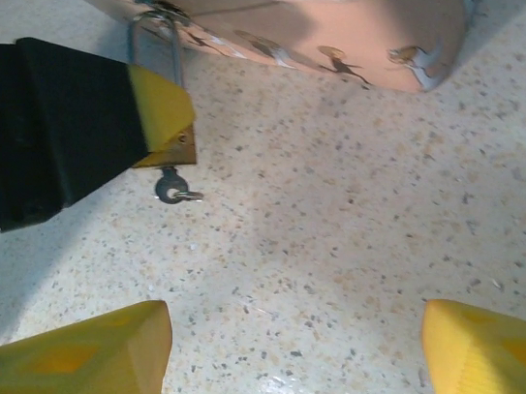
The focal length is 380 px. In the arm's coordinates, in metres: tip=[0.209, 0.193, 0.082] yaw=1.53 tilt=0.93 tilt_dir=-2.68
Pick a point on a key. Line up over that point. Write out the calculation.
Key: at (170, 188)
Where the gripper would land: (392, 313)
Error right in the image ≈ -0.090 m
Error up in the image ≈ 0.057 m
Image right, in the arm's axes = (cos(yaw), sin(yaw)) = (cos(1.53), sin(1.53)) = (0.041, 0.999)
Image up, in the arm's axes = (-sin(yaw), cos(yaw)) = (-0.999, 0.041)
Move = error right · image right + error up · image up = -0.090 · (0.041, 0.999) + 0.057 · (-0.999, 0.041) = (-0.061, -0.088) m
Goal = tip + move = (0.209, 0.193) + (-0.061, -0.088) = (0.148, 0.105) m
Distance to move = √((-0.061)² + (-0.088)²) = 0.107 m
Lined up before moving (within 0.02 m)? 0.107 ≥ 0.02, so no
